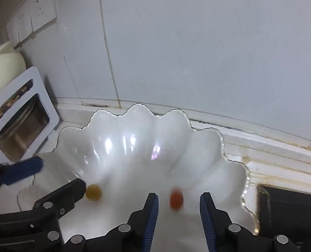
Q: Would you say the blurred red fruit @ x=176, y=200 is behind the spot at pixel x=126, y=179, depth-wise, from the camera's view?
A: no
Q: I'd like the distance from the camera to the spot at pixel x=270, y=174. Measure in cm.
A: 20.6 centimetres
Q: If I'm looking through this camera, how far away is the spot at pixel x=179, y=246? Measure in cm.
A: 14.7 centimetres
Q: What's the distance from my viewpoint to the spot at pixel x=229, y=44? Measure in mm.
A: 162 millimetres
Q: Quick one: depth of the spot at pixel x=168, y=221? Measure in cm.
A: 17.5 centimetres
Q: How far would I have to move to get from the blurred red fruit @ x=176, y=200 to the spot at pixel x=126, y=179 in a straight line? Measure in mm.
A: 80 millimetres
